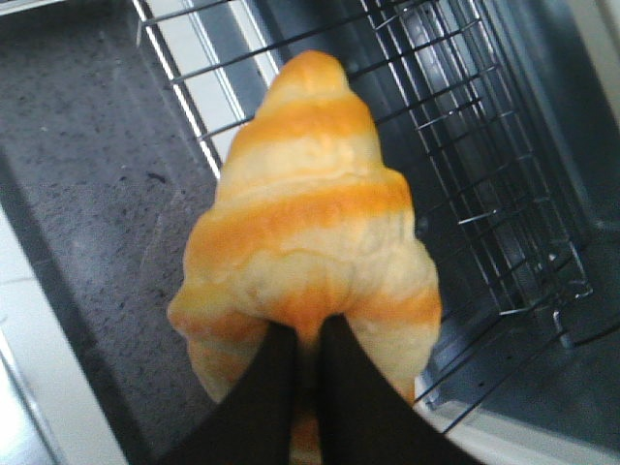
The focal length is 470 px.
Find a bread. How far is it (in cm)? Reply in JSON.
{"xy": [304, 239], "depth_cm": 11.1}
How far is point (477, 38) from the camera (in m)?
0.321
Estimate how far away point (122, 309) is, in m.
0.227
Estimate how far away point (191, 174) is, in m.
0.251
